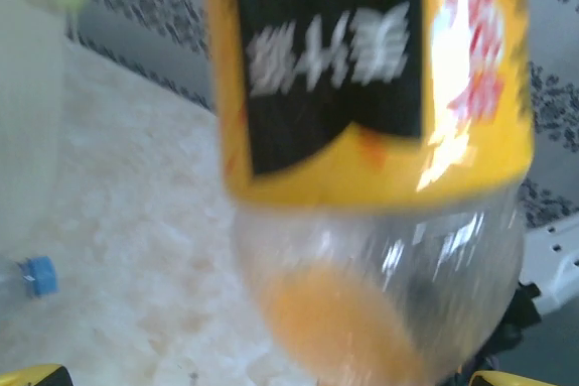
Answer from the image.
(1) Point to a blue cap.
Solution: (39, 276)
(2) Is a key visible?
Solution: no
